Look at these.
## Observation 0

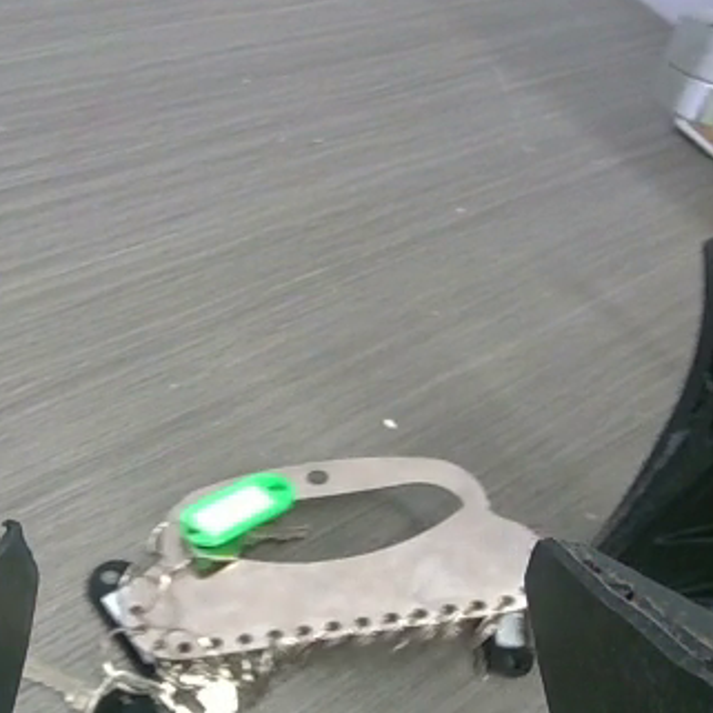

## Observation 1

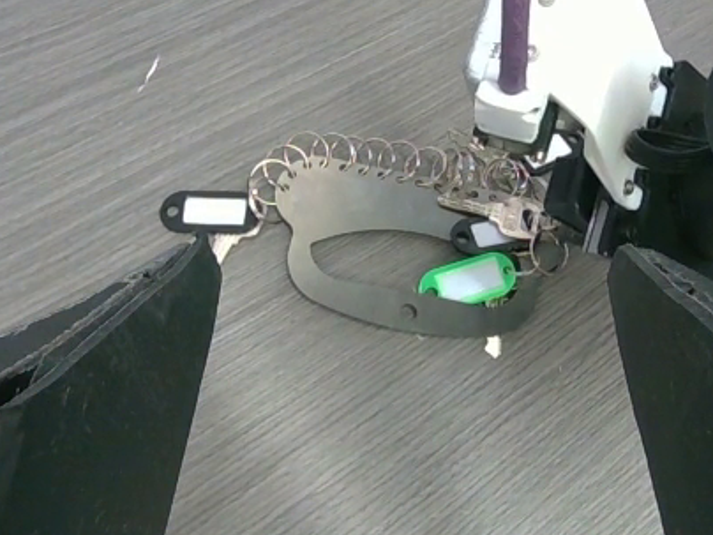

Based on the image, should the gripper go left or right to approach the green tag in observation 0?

Left.

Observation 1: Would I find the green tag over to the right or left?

Right.

